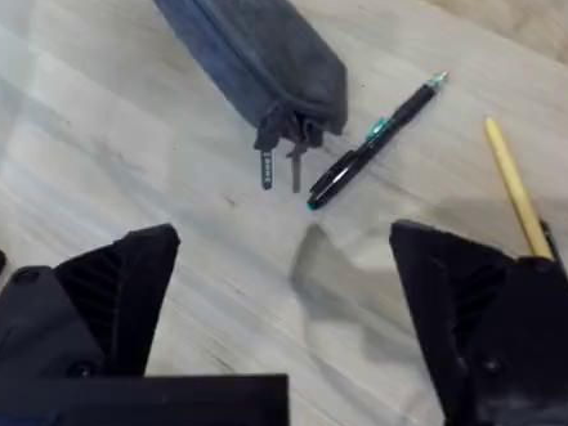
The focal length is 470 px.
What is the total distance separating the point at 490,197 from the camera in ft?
1.13

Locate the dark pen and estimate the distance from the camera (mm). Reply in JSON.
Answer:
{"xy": [371, 140], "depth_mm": 358}

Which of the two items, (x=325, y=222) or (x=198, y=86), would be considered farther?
(x=198, y=86)

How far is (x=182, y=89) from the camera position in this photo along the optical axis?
410mm

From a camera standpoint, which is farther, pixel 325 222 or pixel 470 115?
pixel 325 222

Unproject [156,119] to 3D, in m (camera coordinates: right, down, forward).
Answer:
(-0.114, -0.084, 0.418)

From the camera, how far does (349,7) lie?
368 mm

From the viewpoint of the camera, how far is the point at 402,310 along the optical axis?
0.36 metres

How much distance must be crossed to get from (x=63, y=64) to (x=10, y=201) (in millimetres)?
145

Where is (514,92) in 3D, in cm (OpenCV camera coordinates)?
(16.6, -8.7, 33.8)

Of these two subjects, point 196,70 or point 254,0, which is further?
point 196,70

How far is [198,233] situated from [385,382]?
0.641 feet

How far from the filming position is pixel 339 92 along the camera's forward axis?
0.34m

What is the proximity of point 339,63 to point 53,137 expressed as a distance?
0.28 metres

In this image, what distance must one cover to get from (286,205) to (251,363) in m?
0.14

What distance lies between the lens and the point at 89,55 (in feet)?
1.43

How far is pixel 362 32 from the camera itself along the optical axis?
366 mm

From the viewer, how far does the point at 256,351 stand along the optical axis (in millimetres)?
400
